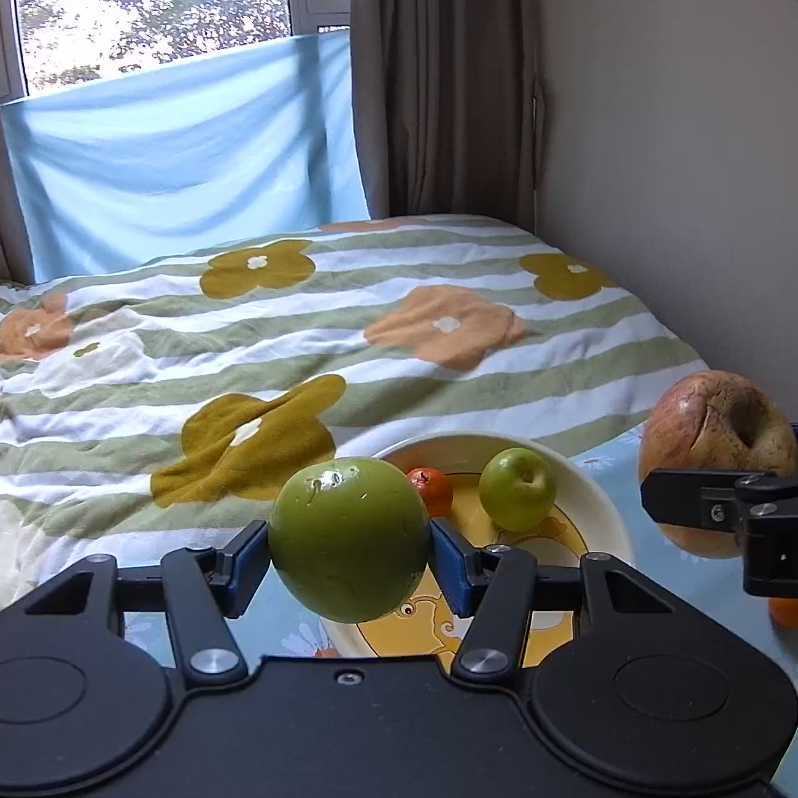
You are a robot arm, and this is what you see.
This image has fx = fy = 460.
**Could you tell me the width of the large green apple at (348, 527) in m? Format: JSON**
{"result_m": 0.048}

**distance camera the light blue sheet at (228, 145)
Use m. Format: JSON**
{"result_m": 1.159}

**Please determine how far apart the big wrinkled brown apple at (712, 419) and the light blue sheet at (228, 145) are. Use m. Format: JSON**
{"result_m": 1.427}

